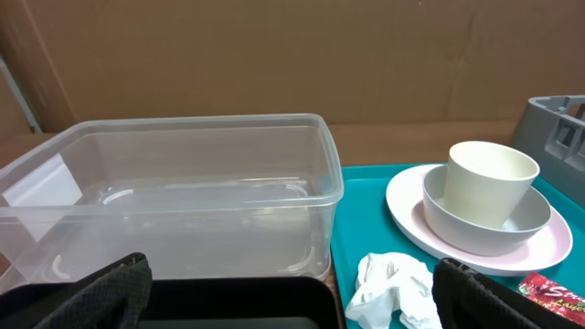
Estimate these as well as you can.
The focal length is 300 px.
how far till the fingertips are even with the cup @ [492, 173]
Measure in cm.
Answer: 18.5cm in the pointing direction.
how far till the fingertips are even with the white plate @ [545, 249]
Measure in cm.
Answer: 15.4cm in the pointing direction.
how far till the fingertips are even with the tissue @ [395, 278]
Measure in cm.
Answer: 9.6cm in the pointing direction.
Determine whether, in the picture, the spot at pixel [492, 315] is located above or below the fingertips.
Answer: In the picture, the spot at pixel [492, 315] is below the fingertips.
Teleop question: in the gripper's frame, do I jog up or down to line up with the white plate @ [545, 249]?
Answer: Move the gripper down.
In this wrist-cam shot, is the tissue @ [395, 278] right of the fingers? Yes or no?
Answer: Yes.
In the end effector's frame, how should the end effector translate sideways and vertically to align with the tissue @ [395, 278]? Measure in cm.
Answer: The gripper should go 7.9cm right and 10.7cm down.
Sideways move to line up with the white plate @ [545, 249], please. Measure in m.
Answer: I'd say 0.249m right.
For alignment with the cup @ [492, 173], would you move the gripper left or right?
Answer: My answer: right.
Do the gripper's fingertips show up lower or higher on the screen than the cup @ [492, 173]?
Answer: The gripper's fingertips are lower in the photo.
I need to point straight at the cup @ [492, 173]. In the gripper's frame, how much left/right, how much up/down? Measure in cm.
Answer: It's 19.5cm right and 6.1cm down.
